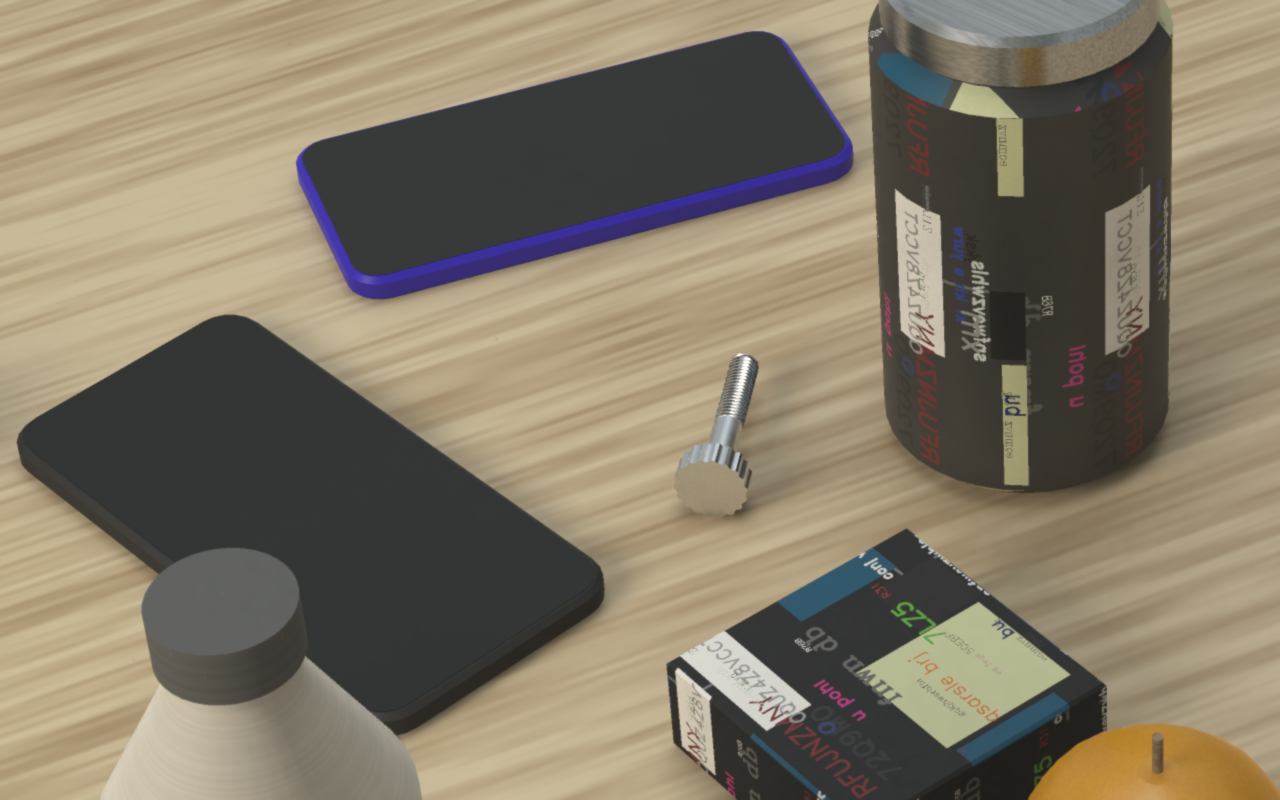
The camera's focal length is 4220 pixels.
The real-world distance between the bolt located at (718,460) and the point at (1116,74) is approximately 148 mm.
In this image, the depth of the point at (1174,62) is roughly 1219 mm.
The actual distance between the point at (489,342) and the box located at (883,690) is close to 202 mm.
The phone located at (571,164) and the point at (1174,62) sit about 179 mm from each other.
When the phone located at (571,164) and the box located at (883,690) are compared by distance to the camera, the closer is the box.
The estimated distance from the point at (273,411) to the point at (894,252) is 177 mm.
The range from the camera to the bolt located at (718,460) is 1069 mm.
